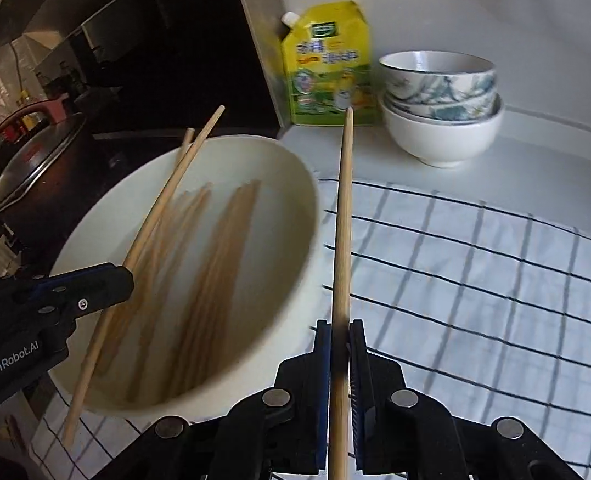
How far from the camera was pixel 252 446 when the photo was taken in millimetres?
61

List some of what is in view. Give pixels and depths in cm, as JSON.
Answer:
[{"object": "checked cloth", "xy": [528, 298], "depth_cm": 22.3}]

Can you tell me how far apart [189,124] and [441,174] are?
43.3 centimetres

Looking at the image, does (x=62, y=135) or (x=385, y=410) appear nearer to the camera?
(x=385, y=410)

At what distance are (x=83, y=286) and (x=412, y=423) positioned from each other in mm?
151

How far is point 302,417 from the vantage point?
0.245ft

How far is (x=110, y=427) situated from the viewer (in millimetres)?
240

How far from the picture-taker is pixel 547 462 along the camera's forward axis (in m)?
0.044

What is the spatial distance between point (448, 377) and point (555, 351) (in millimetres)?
90

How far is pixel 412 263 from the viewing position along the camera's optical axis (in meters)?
0.275

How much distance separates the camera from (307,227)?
302mm

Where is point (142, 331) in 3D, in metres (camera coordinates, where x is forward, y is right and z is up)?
(0.275, -0.140, -0.079)

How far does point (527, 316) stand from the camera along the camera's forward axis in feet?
0.700

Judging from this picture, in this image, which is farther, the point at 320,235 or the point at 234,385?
the point at 320,235

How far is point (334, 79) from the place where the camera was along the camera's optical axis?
1.371 ft

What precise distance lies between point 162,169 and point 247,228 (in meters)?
0.140

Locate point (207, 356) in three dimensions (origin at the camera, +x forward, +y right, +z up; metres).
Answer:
(0.241, -0.069, -0.087)

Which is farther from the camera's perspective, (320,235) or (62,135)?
(62,135)
